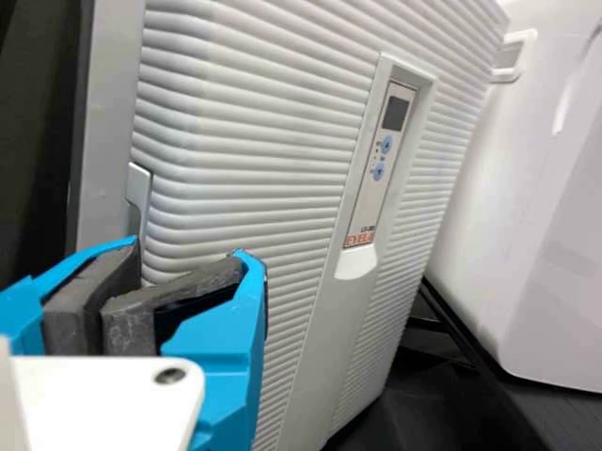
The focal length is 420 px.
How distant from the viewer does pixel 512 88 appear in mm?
331

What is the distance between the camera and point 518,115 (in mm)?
322
